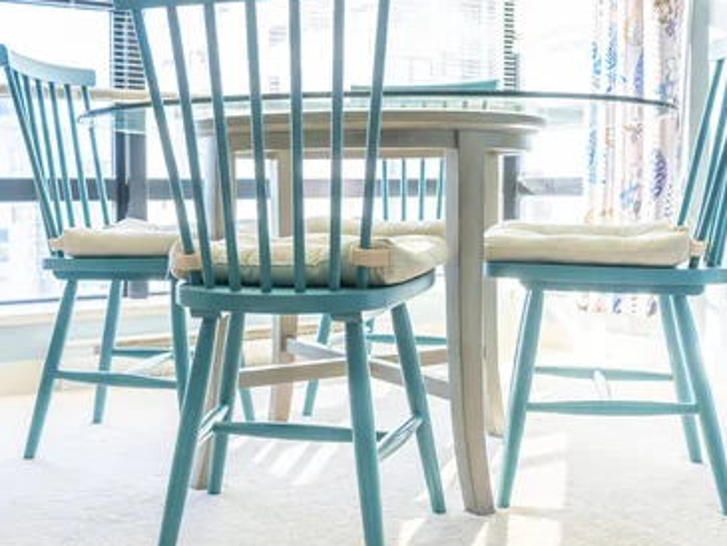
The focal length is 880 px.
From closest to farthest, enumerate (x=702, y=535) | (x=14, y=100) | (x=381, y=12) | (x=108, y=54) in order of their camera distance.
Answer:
(x=381, y=12), (x=702, y=535), (x=14, y=100), (x=108, y=54)

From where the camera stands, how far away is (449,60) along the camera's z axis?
12.1 feet

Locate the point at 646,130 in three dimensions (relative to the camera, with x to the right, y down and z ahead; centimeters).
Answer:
(98, -50, 319)

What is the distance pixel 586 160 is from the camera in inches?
132

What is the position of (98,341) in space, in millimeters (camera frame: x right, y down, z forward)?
(-860, 224, 2810)

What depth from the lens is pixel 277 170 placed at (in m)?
2.27

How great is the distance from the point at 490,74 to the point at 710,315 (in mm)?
1349

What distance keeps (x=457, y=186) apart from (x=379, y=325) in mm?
2175

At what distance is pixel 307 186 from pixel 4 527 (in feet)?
6.81

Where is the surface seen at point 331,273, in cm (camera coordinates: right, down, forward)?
(-5, 0, 133)

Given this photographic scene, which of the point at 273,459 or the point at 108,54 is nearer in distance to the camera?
the point at 273,459

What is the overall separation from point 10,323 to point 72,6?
1.08m

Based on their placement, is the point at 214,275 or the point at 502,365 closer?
the point at 214,275

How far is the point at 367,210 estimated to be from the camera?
1.29 meters

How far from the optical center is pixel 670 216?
3288 millimetres

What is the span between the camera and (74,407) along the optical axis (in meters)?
2.55

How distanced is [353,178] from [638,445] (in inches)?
60.6

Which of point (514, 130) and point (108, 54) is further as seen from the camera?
point (108, 54)

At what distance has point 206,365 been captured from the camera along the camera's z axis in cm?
138

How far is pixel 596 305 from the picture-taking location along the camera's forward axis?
3414 mm

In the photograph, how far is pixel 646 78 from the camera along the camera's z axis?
324 centimetres

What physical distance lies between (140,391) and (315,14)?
1.60 m

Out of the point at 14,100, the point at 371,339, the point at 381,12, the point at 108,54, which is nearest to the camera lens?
the point at 381,12
